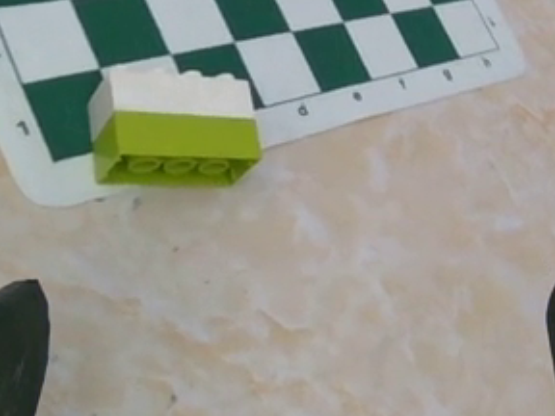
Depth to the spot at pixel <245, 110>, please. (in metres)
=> About 0.367 metres from the camera.
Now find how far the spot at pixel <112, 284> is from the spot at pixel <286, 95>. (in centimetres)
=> ~13.8 centimetres
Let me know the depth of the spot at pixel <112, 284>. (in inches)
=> Roughly 13.6 inches from the viewpoint.
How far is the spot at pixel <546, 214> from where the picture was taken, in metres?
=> Estimated at 0.485 metres.
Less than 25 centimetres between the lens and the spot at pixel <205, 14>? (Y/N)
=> N
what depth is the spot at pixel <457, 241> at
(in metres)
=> 0.444 metres.
